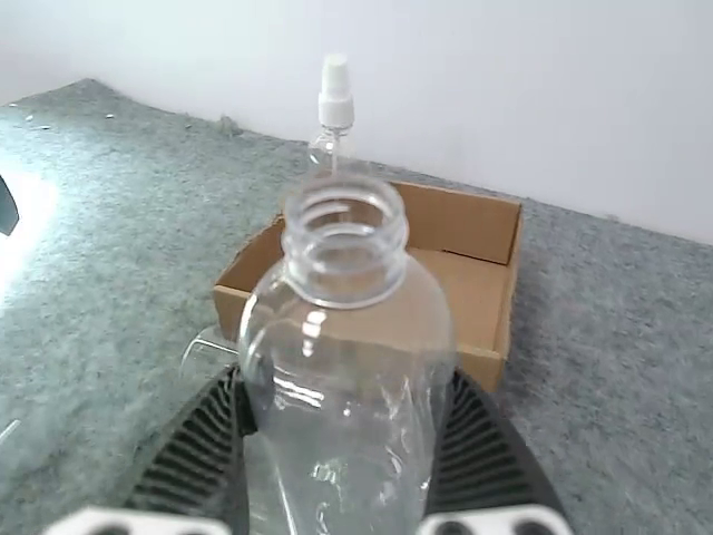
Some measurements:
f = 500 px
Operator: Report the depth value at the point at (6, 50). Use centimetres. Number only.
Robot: 78.6
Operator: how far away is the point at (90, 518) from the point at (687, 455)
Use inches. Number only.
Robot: 12.1
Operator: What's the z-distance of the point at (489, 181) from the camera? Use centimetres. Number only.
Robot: 56.6
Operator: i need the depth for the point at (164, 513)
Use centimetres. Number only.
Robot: 7.9
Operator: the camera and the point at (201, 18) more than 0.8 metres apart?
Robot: no
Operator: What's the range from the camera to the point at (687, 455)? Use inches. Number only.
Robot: 11.0
